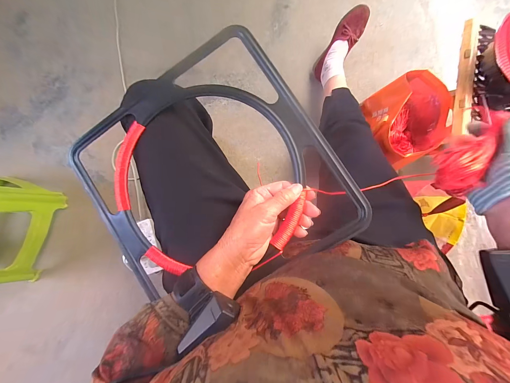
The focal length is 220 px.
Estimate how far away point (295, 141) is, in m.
0.304
